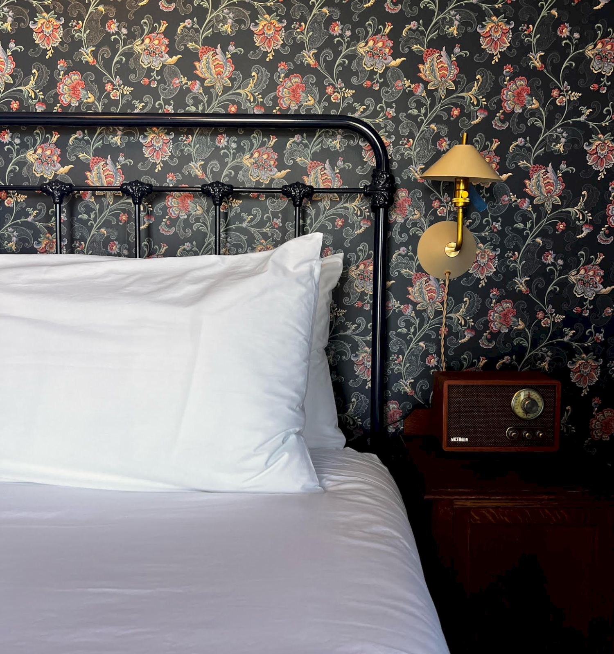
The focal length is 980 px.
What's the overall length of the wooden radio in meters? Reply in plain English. Roughly 0.29 m at its longest.
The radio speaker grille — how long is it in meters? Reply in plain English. Best guess, 0.24 m.
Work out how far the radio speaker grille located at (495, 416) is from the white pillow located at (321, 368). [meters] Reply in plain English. Looks like 0.41 m.
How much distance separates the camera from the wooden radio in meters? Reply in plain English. Its depth is about 2.22 m.
